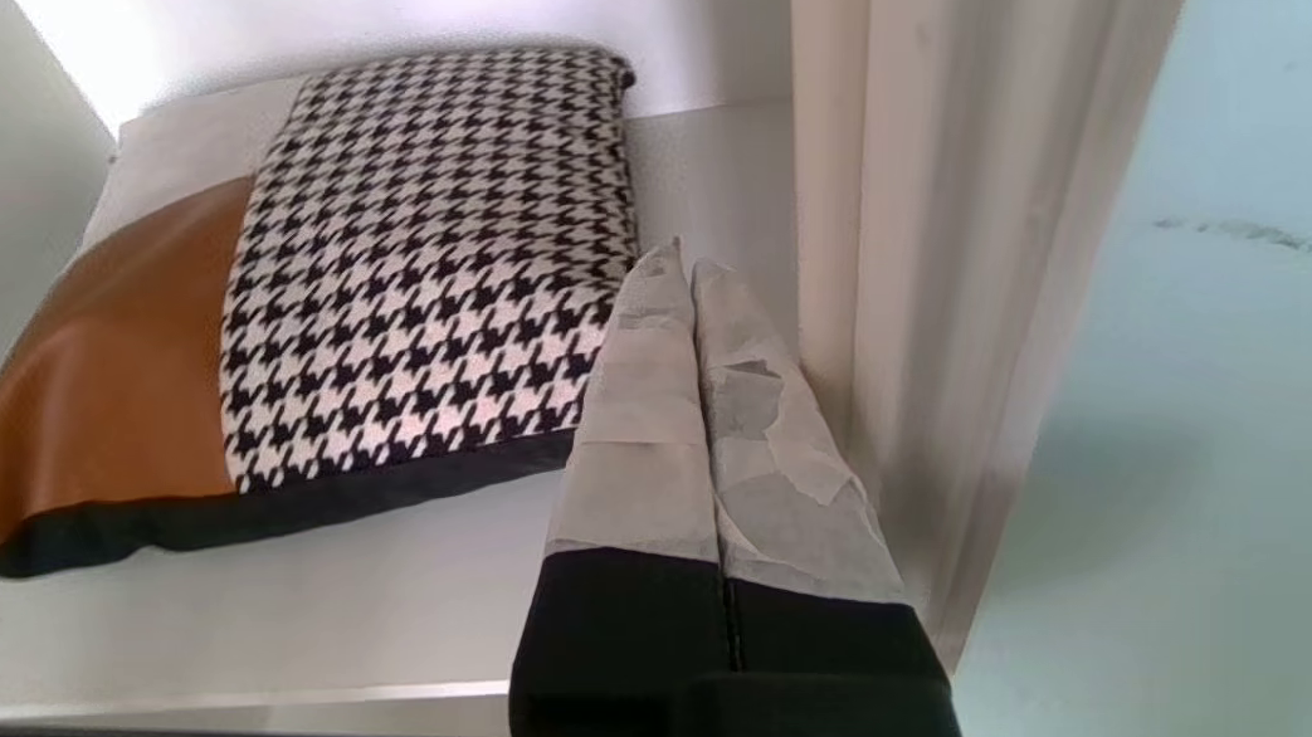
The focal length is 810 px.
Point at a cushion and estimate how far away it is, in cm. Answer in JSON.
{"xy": [301, 359], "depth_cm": 39.5}
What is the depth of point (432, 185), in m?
0.45
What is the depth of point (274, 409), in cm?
39.5
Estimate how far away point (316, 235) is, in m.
0.43
